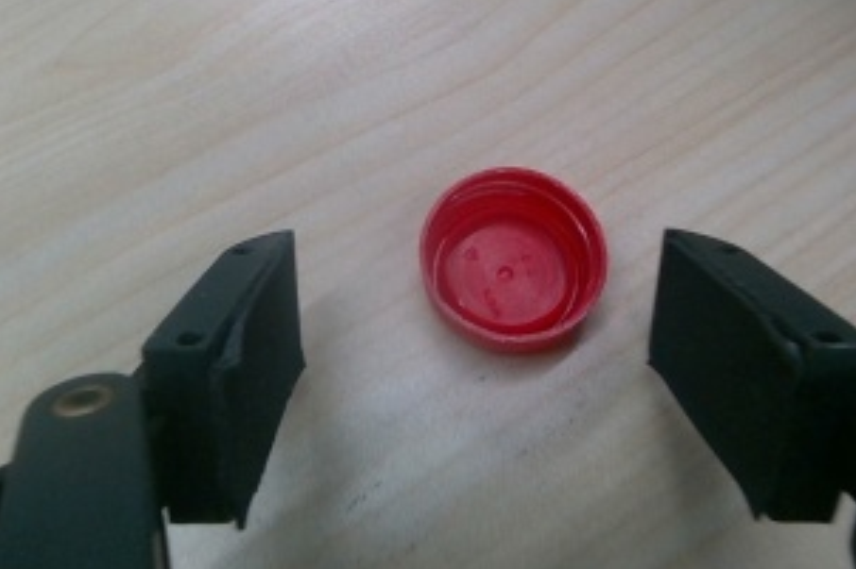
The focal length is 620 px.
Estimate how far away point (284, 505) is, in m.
0.103
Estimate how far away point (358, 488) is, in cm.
10.4
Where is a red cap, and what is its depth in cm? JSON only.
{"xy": [514, 256], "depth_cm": 11.8}
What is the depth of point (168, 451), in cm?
6.8
